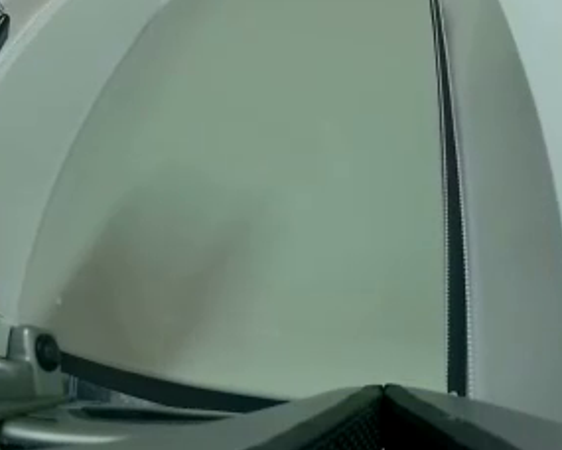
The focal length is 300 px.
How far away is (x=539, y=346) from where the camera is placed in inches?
6.12

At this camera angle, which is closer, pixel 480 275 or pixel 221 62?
pixel 480 275

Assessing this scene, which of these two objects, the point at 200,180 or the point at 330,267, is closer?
the point at 330,267

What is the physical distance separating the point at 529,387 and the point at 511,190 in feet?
0.612

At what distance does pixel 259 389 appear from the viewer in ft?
1.137

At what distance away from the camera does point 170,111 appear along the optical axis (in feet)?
1.872

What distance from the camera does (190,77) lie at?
60.1cm

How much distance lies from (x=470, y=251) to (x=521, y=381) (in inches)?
8.16

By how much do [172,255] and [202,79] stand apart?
1.164 ft

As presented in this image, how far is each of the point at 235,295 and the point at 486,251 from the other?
12.66 inches

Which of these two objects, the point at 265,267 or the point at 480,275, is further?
the point at 265,267

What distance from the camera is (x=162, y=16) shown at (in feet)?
2.480

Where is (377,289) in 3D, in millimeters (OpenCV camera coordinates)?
(119, 82, 359)

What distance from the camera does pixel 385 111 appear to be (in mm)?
465

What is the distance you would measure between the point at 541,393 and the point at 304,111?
0.501 meters

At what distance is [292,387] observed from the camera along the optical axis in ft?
1.108

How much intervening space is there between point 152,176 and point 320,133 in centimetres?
28.5

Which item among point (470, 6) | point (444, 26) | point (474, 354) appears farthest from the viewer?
point (444, 26)

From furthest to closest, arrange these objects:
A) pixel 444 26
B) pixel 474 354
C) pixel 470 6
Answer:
pixel 444 26, pixel 470 6, pixel 474 354

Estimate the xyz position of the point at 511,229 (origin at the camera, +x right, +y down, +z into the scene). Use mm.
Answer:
(215, 2, 225)

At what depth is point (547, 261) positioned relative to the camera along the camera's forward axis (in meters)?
0.160

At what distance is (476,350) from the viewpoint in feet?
0.944

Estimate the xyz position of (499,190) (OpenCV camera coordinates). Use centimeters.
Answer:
(22.9, -4.2, 26.0)
